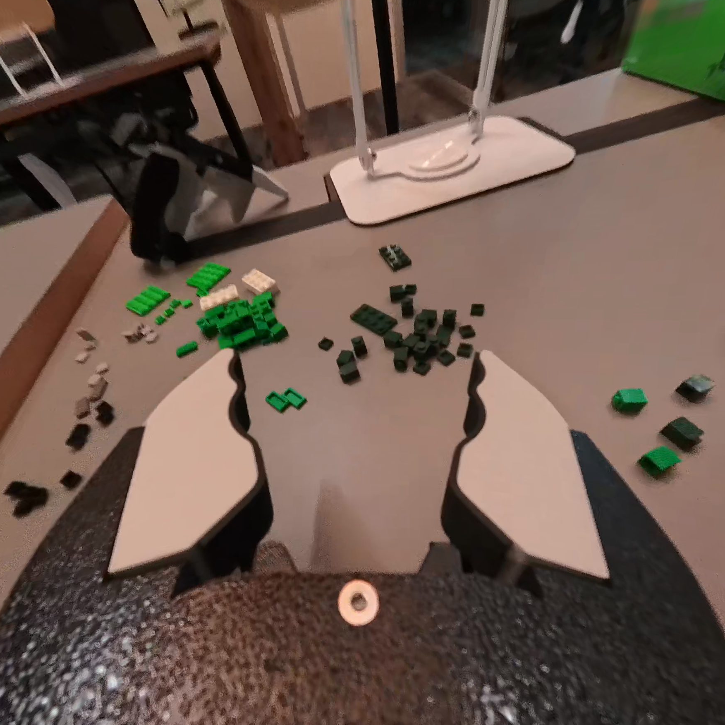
(1) depth of the counter @ (559, 249)
Round it. Tell me briefly.
Solution: Roughly 25 cm from the viewpoint.
(2) Which is closer to where the photo was taken from, the spot at pixel (110, 101) or the spot at pixel (104, 251)? Answer in a sentence.
Solution: The spot at pixel (104, 251) is in front.
(3) Work out how far the spot at pixel (289, 66) is from the camera's viewpoint. Round it. Answer in a sentence.
Solution: Its depth is about 286 cm.
